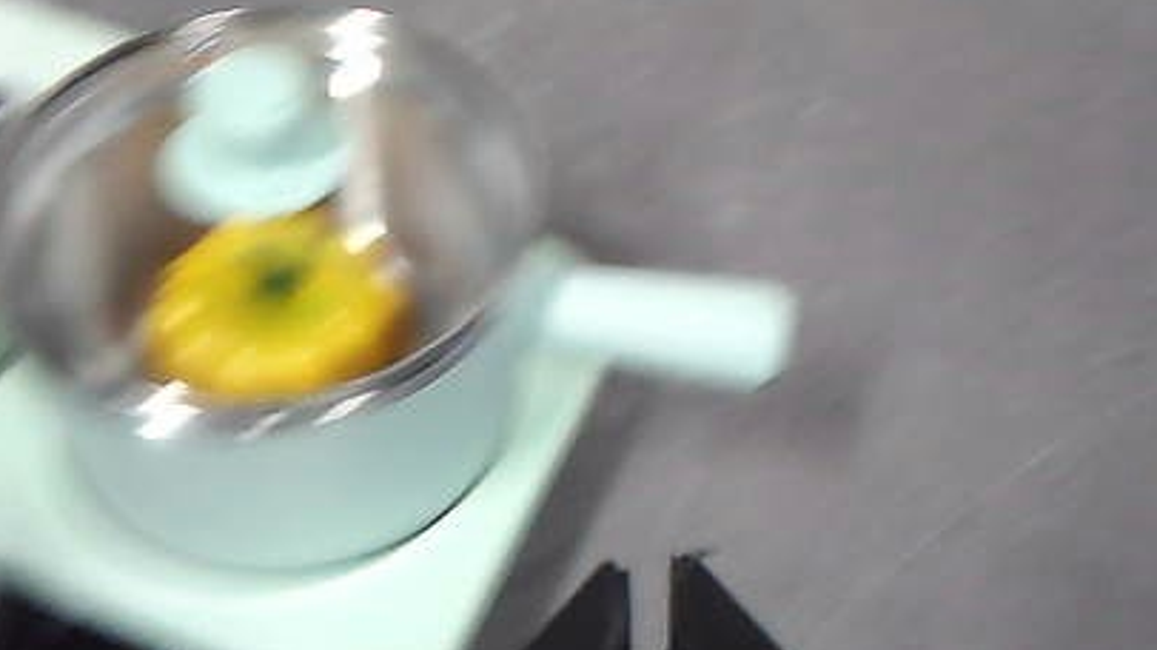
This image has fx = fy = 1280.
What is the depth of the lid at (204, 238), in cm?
36.2
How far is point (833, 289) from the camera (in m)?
0.57
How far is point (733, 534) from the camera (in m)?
0.49
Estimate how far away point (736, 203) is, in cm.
59.6
